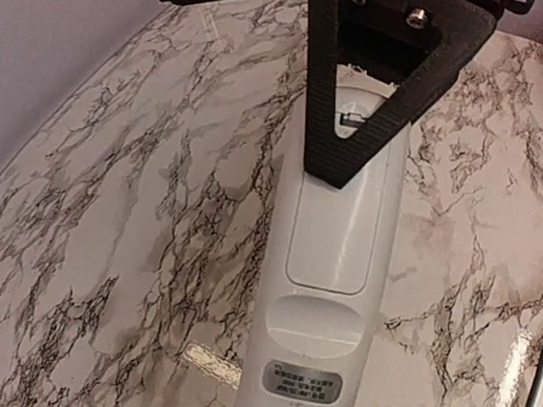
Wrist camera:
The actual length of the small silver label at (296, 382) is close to 2.7 cm.
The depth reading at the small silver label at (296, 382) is 13.3 cm.
